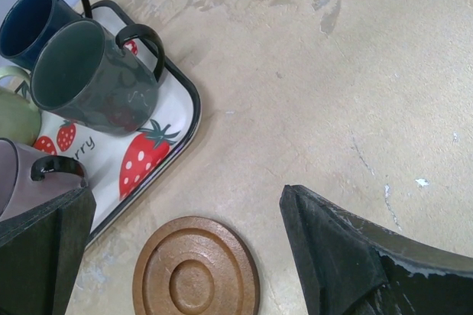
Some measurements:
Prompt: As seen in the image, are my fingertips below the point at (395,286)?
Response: no

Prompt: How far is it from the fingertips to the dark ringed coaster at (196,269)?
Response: 140 millimeters

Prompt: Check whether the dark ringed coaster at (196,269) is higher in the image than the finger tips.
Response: no

